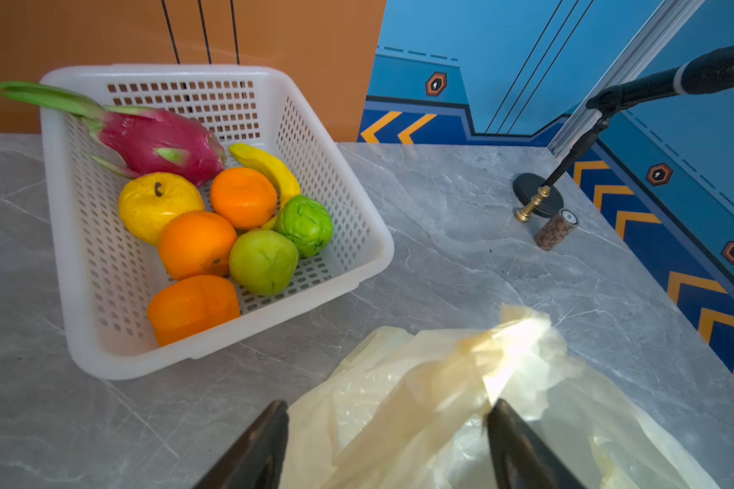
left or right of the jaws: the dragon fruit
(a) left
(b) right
a
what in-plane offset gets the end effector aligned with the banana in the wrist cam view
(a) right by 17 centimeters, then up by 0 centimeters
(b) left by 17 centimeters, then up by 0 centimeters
b
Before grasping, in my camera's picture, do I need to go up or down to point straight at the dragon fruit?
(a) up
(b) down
a
